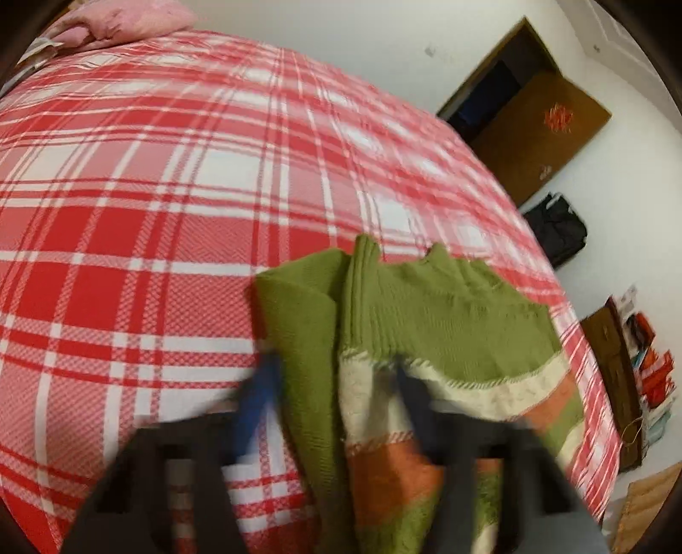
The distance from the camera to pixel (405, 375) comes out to 9.7 centimeters.
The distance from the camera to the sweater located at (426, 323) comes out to 17.7 centimeters.
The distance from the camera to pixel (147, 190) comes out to 12.1 centimeters.
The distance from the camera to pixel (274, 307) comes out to 11.4 centimeters.
